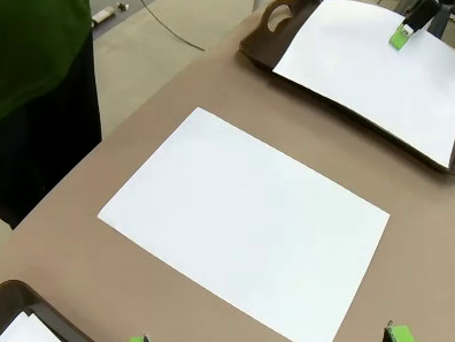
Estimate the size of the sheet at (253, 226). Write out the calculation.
Physical size: about 29.4 cm
Edge pixels: (144, 163), (357, 287)
Size in pixels = sqrt((357 - 144)^2 + (287 - 163)^2) = 246 px
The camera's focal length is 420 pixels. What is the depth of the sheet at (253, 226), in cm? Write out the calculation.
Depth = focal length * physical size / size in pixels = 420 * 29.4 / 246 = 50.2 cm
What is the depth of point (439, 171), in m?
0.547
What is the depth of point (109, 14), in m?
1.879
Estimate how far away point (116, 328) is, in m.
0.399
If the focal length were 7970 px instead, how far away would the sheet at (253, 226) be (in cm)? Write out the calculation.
Depth = focal length * physical size / size in pixels = 7970 * 29.4 / 246 = 952.5 cm
